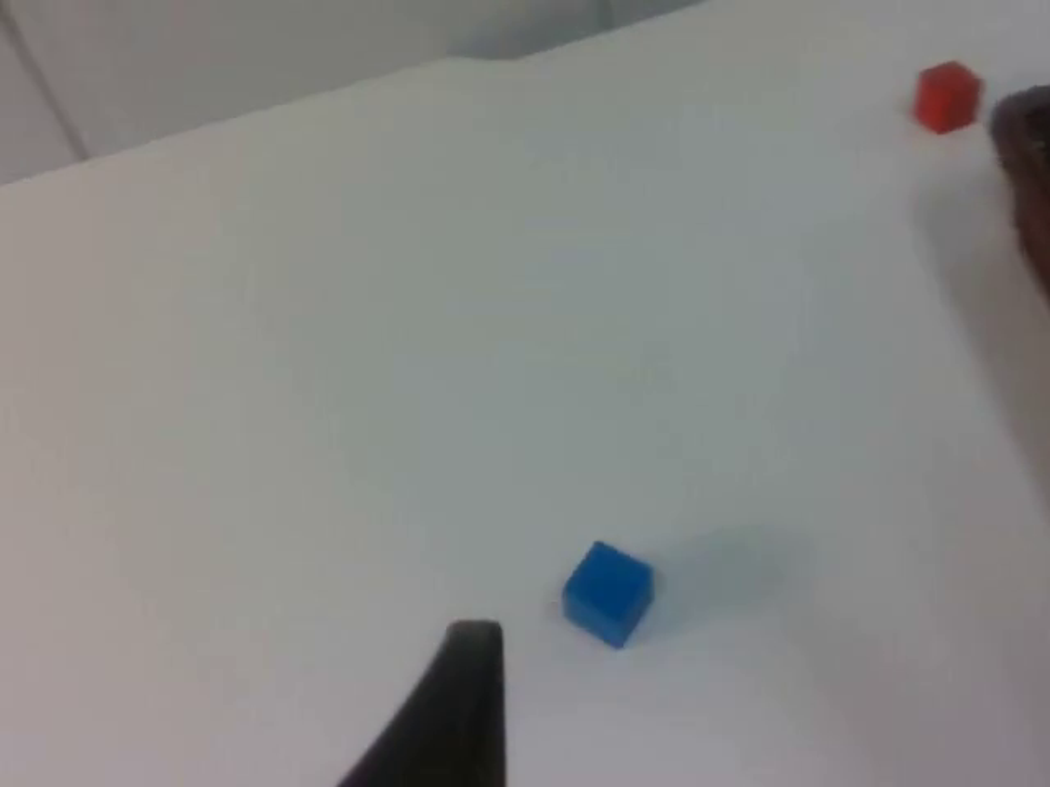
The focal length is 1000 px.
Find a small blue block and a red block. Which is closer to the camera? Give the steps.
Small blue block: at (609, 591), depth ≈ 42.0 cm
Red block: at (947, 95), depth ≈ 61.4 cm
Compare the depths: 42.0 < 61.4
Closer to the camera: small blue block
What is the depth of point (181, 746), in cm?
42.1
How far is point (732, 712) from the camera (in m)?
0.410
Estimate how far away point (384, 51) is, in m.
0.725
